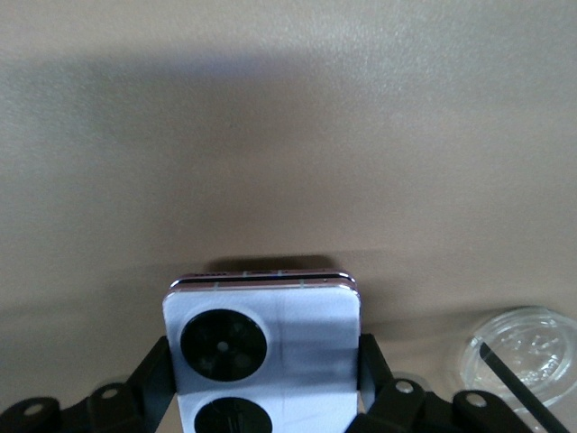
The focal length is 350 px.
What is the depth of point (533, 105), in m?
0.134
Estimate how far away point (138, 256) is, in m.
0.152
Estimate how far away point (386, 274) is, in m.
0.159
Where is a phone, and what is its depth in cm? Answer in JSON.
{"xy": [263, 342], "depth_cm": 13.5}
